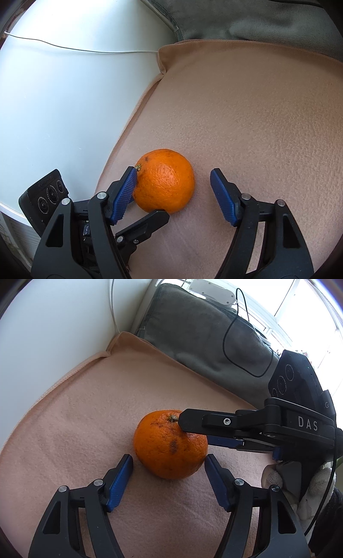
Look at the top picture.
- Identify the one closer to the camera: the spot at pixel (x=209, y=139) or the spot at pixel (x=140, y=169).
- the spot at pixel (x=140, y=169)
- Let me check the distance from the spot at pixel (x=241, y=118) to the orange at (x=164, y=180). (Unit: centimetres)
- 10.0 cm
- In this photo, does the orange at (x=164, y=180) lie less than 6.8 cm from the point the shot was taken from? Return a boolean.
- false
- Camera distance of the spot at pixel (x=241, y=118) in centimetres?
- 12.8 cm
